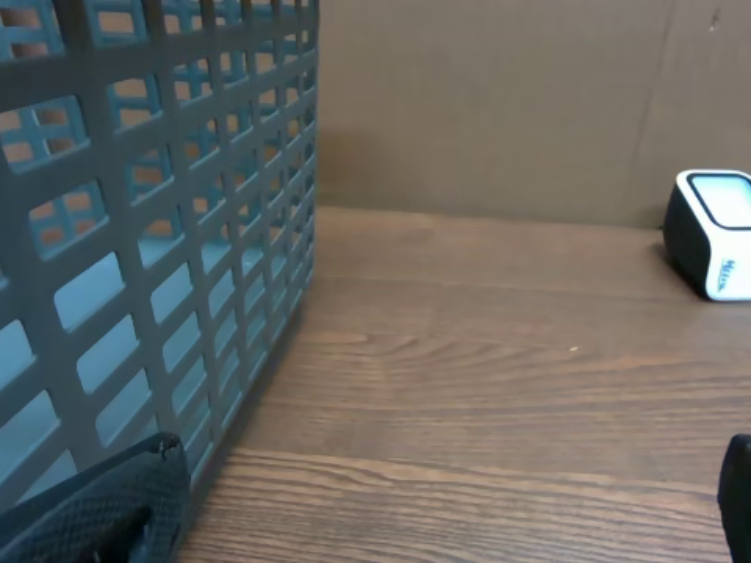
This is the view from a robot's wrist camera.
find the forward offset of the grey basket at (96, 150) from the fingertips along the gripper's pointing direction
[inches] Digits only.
2.5
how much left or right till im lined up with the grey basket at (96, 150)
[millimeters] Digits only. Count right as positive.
-91
